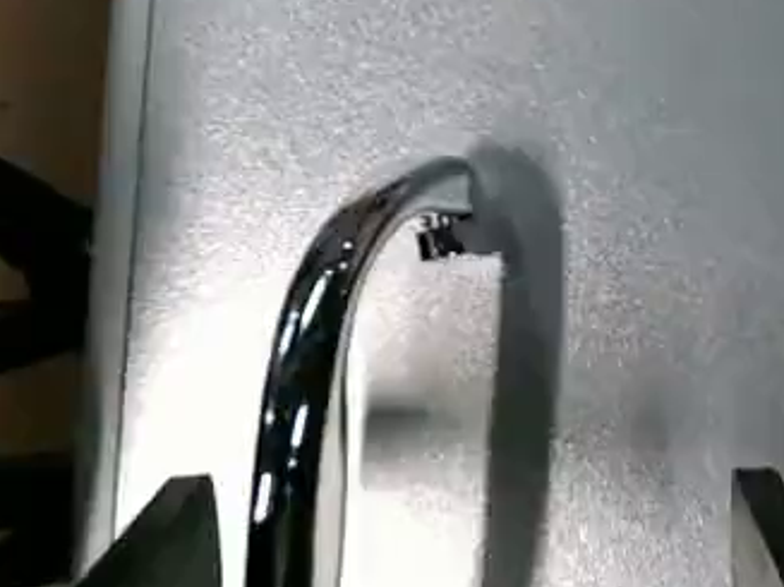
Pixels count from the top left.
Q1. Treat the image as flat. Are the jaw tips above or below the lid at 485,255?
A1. below

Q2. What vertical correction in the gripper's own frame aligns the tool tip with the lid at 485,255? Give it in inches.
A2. up by 1.3 in

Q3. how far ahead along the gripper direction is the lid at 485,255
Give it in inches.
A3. 1.0 in

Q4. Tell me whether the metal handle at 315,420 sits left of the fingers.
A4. yes

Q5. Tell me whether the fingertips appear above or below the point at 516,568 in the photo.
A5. above

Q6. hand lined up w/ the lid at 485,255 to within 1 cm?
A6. no

